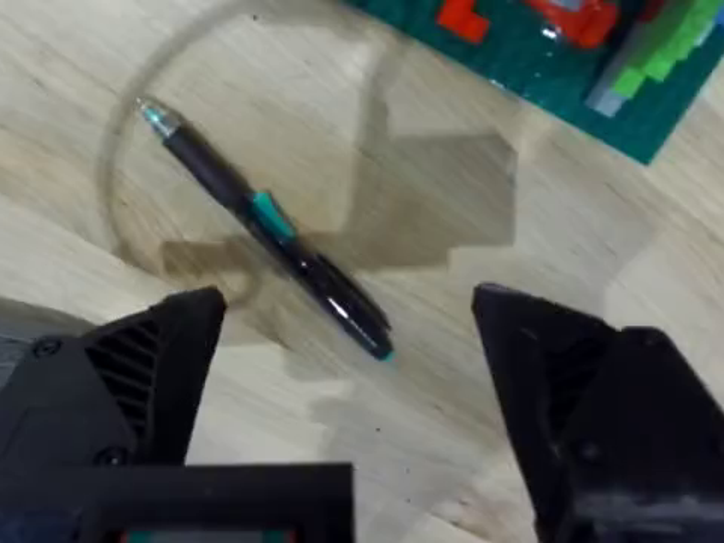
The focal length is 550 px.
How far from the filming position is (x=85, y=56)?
193 mm

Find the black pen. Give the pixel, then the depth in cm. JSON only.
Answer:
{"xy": [266, 228], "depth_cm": 21.7}

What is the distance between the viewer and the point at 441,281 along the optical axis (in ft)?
0.79

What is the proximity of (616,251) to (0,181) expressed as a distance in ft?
0.83

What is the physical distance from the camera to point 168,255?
22.5cm

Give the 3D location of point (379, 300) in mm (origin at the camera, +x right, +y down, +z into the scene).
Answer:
(7, 13, 241)

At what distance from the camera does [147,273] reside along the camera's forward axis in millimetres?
227

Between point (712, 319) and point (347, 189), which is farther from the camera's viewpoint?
point (712, 319)

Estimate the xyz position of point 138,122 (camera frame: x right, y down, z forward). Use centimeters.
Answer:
(-8.4, -5.6, 20.4)

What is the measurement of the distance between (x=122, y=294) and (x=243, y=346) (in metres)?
0.06

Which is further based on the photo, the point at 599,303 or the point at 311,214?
the point at 599,303

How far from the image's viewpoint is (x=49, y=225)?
0.709 feet

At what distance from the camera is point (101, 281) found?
22.7 centimetres

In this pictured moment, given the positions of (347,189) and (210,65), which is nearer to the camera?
(210,65)

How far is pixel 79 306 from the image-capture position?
231mm

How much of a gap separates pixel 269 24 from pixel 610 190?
150 mm

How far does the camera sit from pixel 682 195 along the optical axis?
0.23 meters

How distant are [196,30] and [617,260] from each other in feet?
0.64
